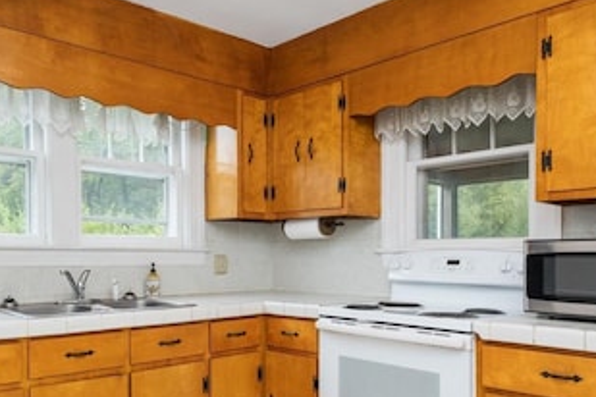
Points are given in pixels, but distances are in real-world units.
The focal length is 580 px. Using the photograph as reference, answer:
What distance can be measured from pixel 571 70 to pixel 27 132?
2518mm

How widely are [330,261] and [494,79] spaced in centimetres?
149

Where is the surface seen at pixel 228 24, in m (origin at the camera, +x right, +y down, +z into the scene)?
(-0.41, -0.97, 3.38)

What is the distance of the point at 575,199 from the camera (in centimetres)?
238

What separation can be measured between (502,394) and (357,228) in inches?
59.9

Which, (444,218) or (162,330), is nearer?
(162,330)

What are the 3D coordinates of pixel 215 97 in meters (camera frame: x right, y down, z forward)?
(-0.50, -0.58, 3.43)

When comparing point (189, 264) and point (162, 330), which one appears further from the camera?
point (189, 264)

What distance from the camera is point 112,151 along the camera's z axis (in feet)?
10.7

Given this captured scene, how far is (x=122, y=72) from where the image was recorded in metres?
3.00

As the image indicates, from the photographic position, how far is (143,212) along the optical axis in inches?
134

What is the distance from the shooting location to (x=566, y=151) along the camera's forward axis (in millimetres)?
2391

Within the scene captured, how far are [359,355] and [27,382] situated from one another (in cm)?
143

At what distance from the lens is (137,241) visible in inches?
129

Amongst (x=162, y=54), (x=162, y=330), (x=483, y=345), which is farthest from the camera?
(x=162, y=54)

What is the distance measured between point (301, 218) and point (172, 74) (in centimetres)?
110

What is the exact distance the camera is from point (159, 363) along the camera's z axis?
2615 mm

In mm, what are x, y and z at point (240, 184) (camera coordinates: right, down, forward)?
(-361, -76, 3498)

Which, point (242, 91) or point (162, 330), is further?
point (242, 91)

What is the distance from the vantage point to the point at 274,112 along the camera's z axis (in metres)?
3.67

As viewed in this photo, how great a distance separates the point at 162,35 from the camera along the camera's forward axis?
3190 millimetres

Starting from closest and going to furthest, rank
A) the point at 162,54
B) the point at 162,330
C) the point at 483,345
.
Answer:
the point at 483,345 → the point at 162,330 → the point at 162,54

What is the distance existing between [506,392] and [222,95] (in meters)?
2.24
